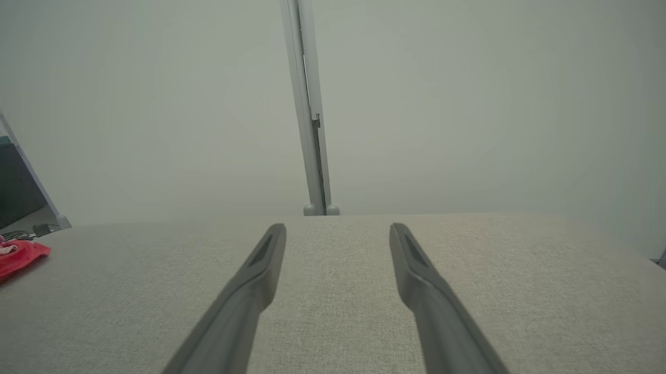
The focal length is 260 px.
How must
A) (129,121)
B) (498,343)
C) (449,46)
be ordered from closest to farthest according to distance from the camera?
(498,343) < (449,46) < (129,121)

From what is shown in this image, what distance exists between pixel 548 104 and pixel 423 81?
29.4 centimetres

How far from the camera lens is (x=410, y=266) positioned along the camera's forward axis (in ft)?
0.28

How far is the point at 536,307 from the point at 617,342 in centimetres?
6.0

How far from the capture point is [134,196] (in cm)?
86.4

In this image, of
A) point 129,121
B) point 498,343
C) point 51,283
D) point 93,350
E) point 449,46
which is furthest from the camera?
point 129,121

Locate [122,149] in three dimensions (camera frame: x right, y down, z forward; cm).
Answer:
(-65.5, -18.0, 78.8)

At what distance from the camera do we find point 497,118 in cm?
60.9

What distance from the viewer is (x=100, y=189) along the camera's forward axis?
0.87 m

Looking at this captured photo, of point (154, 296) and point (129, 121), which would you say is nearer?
point (154, 296)

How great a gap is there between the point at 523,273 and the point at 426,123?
45.6cm

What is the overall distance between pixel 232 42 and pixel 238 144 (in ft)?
0.83

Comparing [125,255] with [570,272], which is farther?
[125,255]

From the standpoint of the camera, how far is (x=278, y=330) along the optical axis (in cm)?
23.4

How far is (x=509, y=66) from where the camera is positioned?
55.7cm

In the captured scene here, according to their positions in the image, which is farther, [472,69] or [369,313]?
[472,69]

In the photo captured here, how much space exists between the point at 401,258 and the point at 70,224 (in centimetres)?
133.2

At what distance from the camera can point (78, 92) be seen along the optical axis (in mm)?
720

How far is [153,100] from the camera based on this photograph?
0.71 meters

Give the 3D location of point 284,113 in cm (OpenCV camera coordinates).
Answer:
(-12.8, -25.0, 68.3)

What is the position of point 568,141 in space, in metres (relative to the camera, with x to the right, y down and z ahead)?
(0.574, -0.161, 0.607)

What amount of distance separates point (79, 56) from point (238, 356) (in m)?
1.01

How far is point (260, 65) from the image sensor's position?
63.8 centimetres
